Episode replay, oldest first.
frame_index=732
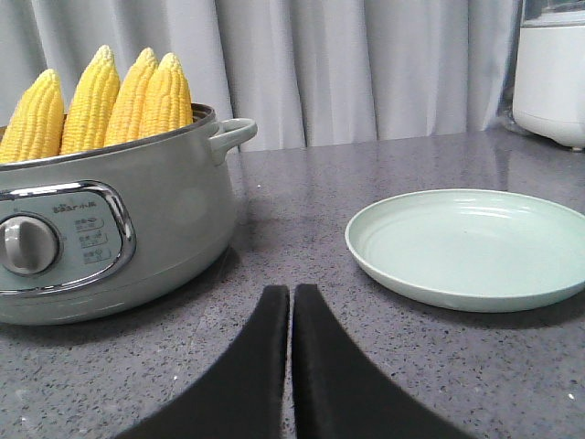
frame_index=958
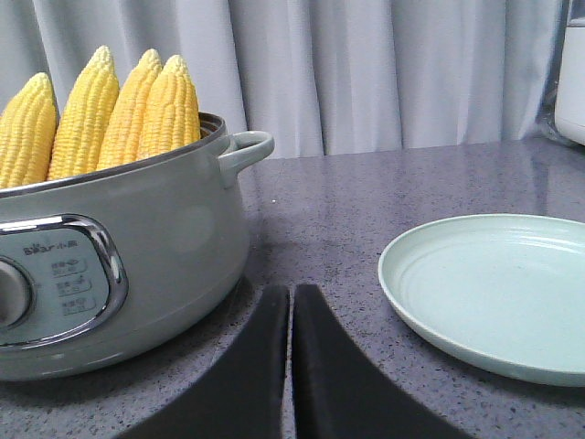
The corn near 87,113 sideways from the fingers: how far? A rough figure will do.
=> 17 centimetres to the left.
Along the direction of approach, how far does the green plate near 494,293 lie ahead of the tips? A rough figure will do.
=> 18 centimetres.
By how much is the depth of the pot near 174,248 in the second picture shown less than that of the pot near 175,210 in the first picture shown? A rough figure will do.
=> 6 centimetres.
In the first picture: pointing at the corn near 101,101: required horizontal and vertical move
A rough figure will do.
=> 19 centimetres to the left, 0 centimetres up.
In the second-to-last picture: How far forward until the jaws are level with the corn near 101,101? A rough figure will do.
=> 36 centimetres.
